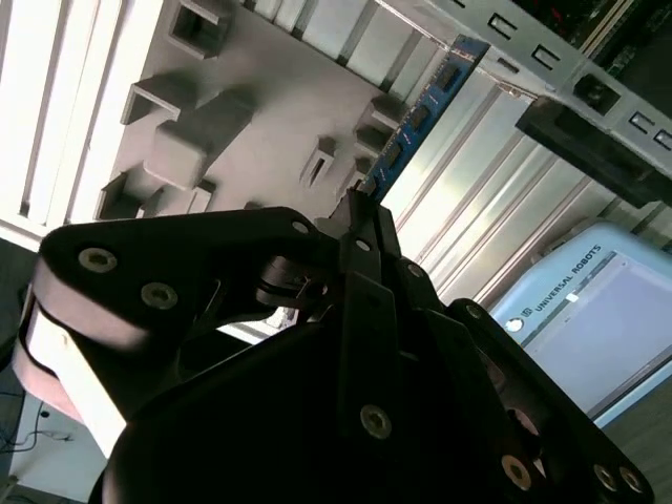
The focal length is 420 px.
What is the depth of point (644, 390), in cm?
47.4
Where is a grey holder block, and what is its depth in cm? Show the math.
Position in the image: (166, 91)
Opposite edges: (126, 101), (195, 95)
Span in pixels = sqrt((195 - 126)^2 + (101 - 95)^2) = 69 px
Physical span: about 5.3 cm
Depth = focal length * physical span / span in pixels = 420 * 5.3 / 69 = 32.3 cm
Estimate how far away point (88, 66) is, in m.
0.328
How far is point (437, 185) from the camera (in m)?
0.372
